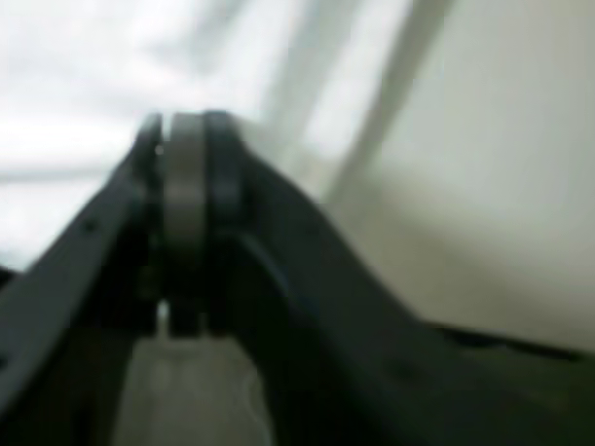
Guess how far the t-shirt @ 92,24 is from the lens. 13.7 cm
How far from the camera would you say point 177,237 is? 9.0 cm
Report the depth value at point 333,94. 14.5 cm
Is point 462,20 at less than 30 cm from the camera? yes
